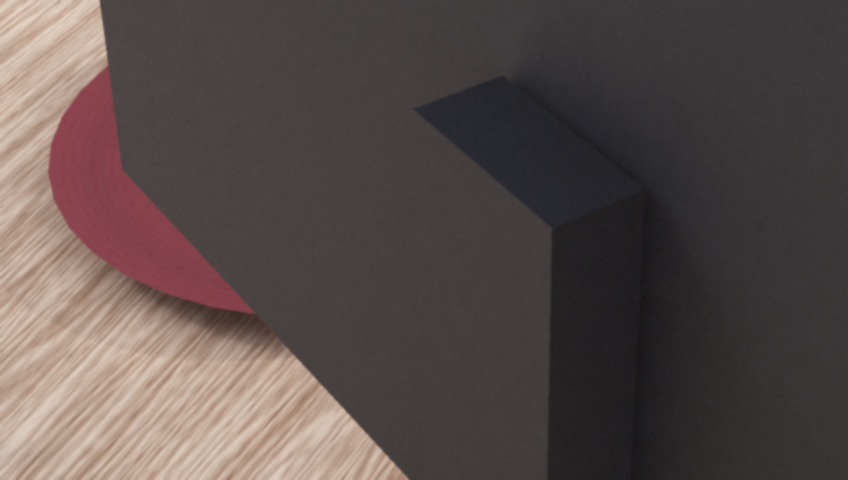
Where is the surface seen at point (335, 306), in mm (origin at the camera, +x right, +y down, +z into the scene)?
(-27, 20, 642)

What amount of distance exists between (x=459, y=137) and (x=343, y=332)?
6.93 inches

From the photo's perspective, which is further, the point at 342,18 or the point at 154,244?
the point at 154,244

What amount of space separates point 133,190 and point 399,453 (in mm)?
322

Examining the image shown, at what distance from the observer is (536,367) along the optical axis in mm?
480

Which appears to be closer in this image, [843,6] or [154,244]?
[843,6]

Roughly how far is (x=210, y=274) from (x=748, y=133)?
0.477 meters

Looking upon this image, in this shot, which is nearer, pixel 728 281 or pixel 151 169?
pixel 728 281

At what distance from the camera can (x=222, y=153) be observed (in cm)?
67.8

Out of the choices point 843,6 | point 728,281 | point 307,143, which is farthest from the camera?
point 307,143

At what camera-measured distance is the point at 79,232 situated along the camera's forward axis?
893 millimetres

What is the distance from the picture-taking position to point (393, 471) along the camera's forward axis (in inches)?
31.32

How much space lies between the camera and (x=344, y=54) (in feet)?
1.880

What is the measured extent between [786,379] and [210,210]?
0.305 meters

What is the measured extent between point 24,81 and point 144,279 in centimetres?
19.0

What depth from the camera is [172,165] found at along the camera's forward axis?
723 mm

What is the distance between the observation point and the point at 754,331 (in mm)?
447

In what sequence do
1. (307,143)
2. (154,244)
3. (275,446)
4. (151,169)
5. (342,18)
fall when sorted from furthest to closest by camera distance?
1. (154,244)
2. (275,446)
3. (151,169)
4. (307,143)
5. (342,18)

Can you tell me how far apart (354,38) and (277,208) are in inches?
4.08

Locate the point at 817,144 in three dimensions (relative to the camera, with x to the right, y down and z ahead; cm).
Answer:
(7.5, -1.8, 40.5)

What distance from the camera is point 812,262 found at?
420mm

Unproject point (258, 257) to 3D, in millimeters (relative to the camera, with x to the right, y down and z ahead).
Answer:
(-53, 6, 683)

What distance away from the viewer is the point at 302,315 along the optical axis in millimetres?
668
